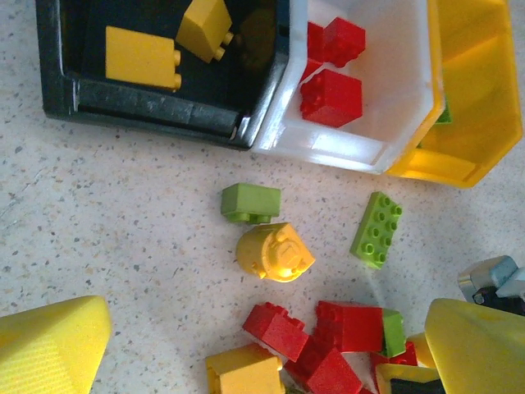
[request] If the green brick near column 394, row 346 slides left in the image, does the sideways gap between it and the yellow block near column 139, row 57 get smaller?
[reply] yes
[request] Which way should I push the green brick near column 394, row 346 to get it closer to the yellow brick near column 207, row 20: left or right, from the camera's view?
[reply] left
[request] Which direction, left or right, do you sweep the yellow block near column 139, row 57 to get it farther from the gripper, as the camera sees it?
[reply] left
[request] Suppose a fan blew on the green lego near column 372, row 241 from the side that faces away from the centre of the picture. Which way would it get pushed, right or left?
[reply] left
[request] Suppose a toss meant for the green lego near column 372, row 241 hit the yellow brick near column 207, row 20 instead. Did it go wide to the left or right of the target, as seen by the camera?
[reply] left
